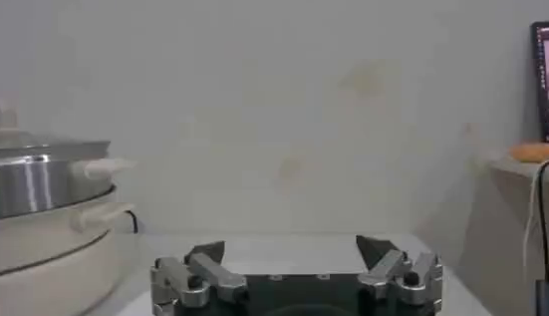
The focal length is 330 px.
Q1. So how far away from us is the spot at pixel column 499, row 267 in this picture? Answer in a sentence.
A1. Its depth is about 0.655 metres.

Q2. So how far away from us is the spot at pixel column 264, row 163 in this picture? Answer in a sentence.
A2. Its depth is about 0.704 metres.

Q3. So how far away from us is the spot at pixel column 440, row 138 in this picture? Answer in a sentence.
A3. Its depth is about 0.645 metres.

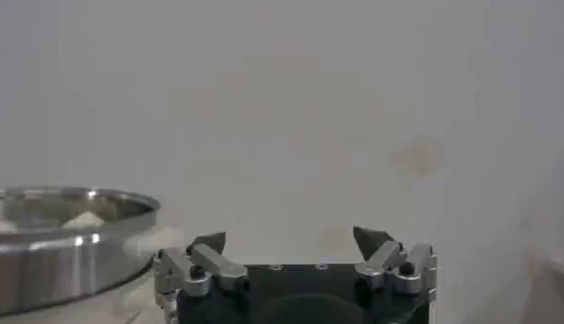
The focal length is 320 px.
Q4. So how far away from us is the spot at pixel column 442, row 41 in this picture? Answer in a sentence.
A4. Its depth is about 0.595 metres.

Q5. So how far away from us is the spot at pixel column 558, row 24 in this picture? Answer in a sentence.
A5. Its depth is about 0.563 metres.

Q6. So how far away from us is the spot at pixel column 70, row 207 in this picture? Answer in a sentence.
A6. Its depth is about 0.503 metres.

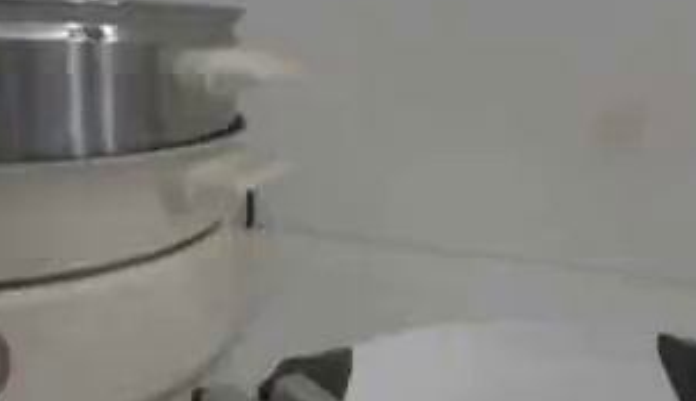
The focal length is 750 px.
Q7. So how far away from us is the spot at pixel column 383, row 120 in this picture? Answer in a sentence.
A7. Its depth is about 0.730 metres.

Q8. So how far away from us is the spot at pixel column 118, row 222 in this picture? Answer in a sentence.
A8. Its depth is about 0.409 metres.

Q9. So how far away from us is the spot at pixel column 471, row 386 in this picture? Answer in a sentence.
A9. Its depth is about 0.450 metres.

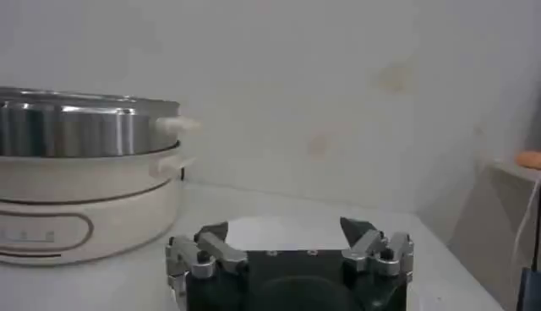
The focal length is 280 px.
Q10. So how far away from us is the spot at pixel column 522, row 263 in this picture? Answer in a sentence.
A10. Its depth is about 0.490 metres.

Q11. So how far away from us is the spot at pixel column 128, row 215 in this picture? Answer in a sentence.
A11. Its depth is about 0.394 metres.

Q12. So how far away from us is the spot at pixel column 51, row 22 in this picture? Answer in a sentence.
A12. Its depth is about 0.748 metres.

